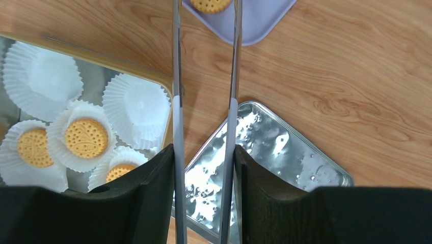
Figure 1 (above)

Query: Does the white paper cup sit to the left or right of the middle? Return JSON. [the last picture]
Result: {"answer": "left"}
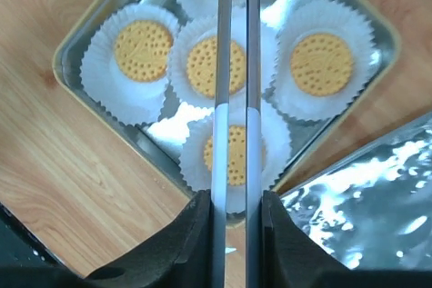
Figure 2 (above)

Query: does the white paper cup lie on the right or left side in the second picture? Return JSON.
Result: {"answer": "right"}
